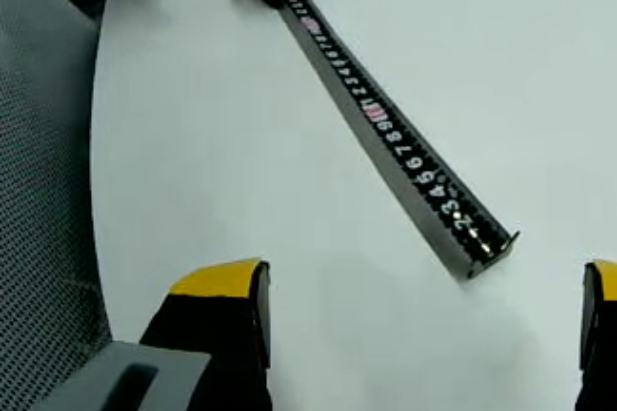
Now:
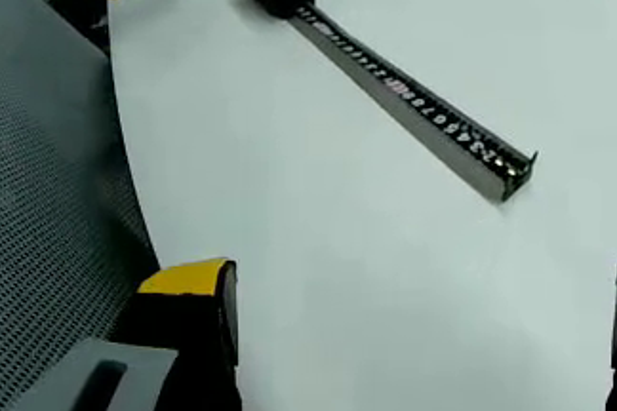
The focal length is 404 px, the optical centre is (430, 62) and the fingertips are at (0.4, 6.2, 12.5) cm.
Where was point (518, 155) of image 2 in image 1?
[498, 229]
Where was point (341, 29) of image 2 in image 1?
[330, 28]
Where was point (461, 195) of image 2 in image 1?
[425, 254]
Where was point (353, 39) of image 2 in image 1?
[340, 42]
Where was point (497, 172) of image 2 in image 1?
[469, 243]
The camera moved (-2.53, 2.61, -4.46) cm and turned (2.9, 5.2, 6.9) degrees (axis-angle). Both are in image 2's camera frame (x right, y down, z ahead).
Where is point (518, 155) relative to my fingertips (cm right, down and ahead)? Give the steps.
In image 1: (498, 229)
Lens distortion: noticeable, but triangulation still works here
With the camera's turn undone = (498, 229) rotated by (-2.9, -5.2, -6.9) degrees = (483, 244)
Shift in y = 244 - 155 = 89 px
Pixels from centre = 244 - 62 = 182 px
Depth = (focal length * move down - pixels from centre * move ahead) / shift = (404 * 2.61 - 182 * (-4.46)) / 89 = (1054.44 - (-811.72)) / 89 = 1866.16 / 89 = 21.0 cm
Right of the camera ~ 4.7 cm
Down from the camera ~ 5.0 cm
Offset = (right, down, depth) - fingertips = (4.7, 5.0, 21.0) - (0.4, 6.2, 12.5) = (4.3, -1.2, 8.5) cm
Between the fingers? no
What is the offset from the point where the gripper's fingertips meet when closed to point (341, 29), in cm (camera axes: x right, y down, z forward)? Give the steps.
In image 1: (330, 28)
Lens distortion: small
With the camera's turn undone = (330, 28) rotated by (-2.9, -5.2, -6.9) degrees = (288, 63)
Shift in x = 288 - 341 = -53 px
Pixels from centre = 288 - 430 = -142 px
Depth = (focal length * move right - pixels from centre * move ahead) / shift = (404 * (-2.53) - (-142) * (-4.46)) / (-53) = (-1022.12 - 633.32) / (-53) = -1655.44 / (-53) = 31.2 cm
Right of the camera ~ -7.0 cm
Down from the camera ~ -2.6 cm
Offset = (right, down, depth) - fingertips = (-7.0, -2.6, 31.2) - (0.4, 6.2, 12.5) = (-7.4, -8.8, 18.7) cm
Between the fingers? no
